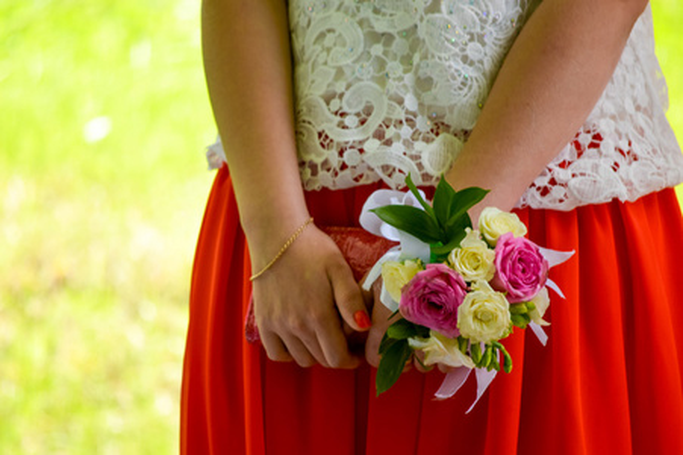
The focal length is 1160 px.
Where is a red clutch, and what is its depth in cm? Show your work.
Position in the image: (352, 252)
Opposite edges: (244, 328), (382, 237)
Size in the image = sqrt((382 - 244)^2 + (328 - 237)^2) = 165 px
Physical size: about 14.5 cm
Distance = focal length * physical size / size in the image = 1160 * 14.5 / 165 = 101.9 cm
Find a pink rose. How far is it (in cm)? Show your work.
Position in the image: (433, 299)
Opposite edges: (432, 328), (436, 264)
Size in the image = sqrt((436 - 432)^2 + (328 - 264)^2) = 64 px
Physical size: about 4.8 cm
Distance = focal length * physical size / size in the image = 1160 * 4.8 / 64 = 87.0 cm
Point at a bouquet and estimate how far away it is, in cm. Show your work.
Position in the image: (455, 282)
Opposite edges: (409, 176), (488, 382)
Size in the image = sqrt((488 - 409)^2 + (382 - 176)^2) = 221 px
Physical size: about 17.0 cm
Distance = focal length * physical size / size in the image = 1160 * 17.0 / 221 = 89.2 cm
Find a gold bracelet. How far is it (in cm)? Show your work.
Position in the image: (282, 249)
Opposite edges: (253, 279), (312, 217)
Size in the image = sqrt((312 - 253)^2 + (279 - 217)^2) = 86 px
Physical size: about 7.5 cm
Distance = focal length * physical size / size in the image = 1160 * 7.5 / 86 = 101.2 cm
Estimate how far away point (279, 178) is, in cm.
103.1
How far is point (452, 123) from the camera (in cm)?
102.8
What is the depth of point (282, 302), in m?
1.008
